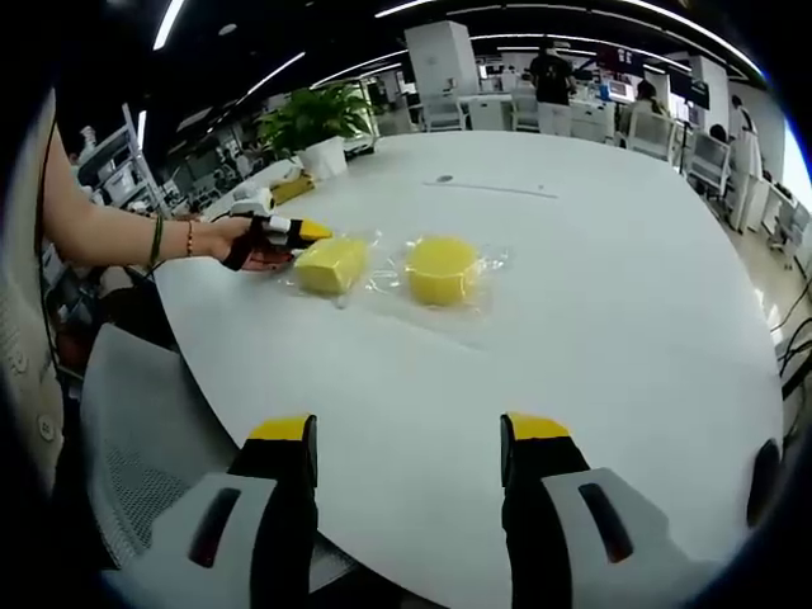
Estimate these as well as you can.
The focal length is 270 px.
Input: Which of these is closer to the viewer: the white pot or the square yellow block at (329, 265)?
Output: The square yellow block.
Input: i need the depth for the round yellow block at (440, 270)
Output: Approx. 27.5 cm.
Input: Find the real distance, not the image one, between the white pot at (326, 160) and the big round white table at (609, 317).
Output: Approx. 83.2 cm.
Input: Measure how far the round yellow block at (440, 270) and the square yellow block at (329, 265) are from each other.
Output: Approx. 14.2 cm.
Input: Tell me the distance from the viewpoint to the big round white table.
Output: Approx. 22.1 cm.
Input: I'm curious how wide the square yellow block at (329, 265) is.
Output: Approx. 10.0 cm.
